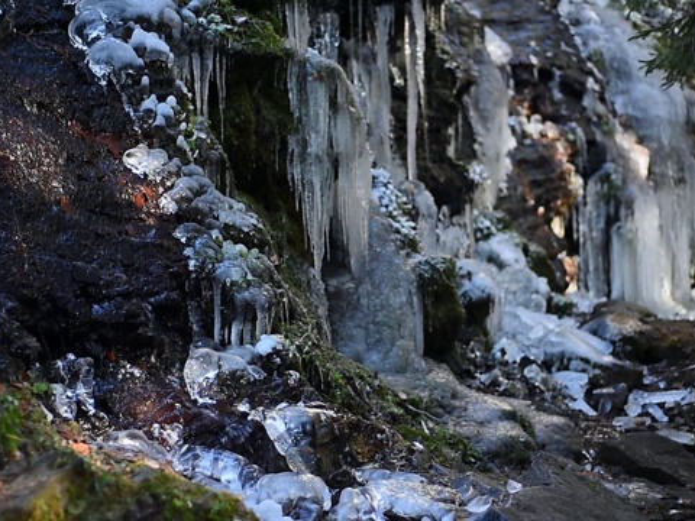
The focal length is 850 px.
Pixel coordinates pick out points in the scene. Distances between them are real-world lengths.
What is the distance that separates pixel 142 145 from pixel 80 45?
3.19ft

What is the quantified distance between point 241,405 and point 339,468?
2.20 feet

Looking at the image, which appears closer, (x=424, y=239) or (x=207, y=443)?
(x=207, y=443)

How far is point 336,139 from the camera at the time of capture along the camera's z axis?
8463 mm

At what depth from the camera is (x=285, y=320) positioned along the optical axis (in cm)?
584

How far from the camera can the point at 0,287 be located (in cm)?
482

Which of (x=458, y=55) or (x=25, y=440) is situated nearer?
(x=25, y=440)

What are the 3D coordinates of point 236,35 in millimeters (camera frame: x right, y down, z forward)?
(-970, -1973, 7469)

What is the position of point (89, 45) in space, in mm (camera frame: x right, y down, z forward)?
(-1884, -1567, 6226)

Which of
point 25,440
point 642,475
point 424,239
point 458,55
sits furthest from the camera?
point 458,55

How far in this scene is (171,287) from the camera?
5365 mm

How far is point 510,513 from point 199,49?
4.57m

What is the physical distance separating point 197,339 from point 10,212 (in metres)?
1.35

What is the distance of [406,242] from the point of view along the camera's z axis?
9.94 meters

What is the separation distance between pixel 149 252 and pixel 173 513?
2495 mm

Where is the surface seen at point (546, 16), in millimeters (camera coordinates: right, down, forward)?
(4577, -5608, 19509)

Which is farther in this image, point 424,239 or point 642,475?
point 424,239

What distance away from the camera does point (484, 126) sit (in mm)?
16048

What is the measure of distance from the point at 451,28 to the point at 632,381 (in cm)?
828

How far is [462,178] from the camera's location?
47.6ft

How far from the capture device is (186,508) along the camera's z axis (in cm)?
325

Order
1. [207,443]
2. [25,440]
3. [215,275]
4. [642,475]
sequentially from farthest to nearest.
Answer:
[642,475] > [215,275] > [207,443] > [25,440]

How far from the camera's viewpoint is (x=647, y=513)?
5707 millimetres
